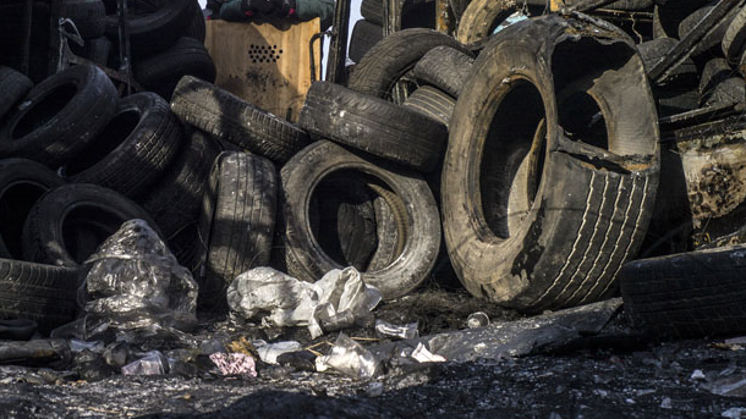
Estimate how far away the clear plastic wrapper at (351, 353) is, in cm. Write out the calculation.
Opposite edges: (315, 359), (380, 371)
True span ≈ 23.9 cm
Span in the image = √((380 - 315)² + (371 - 359)²) = 66 px
Focal length ≈ 940 px
Depth = focal length × true span / span in the image = 940 × 23.9 / 66 = 340.4 cm
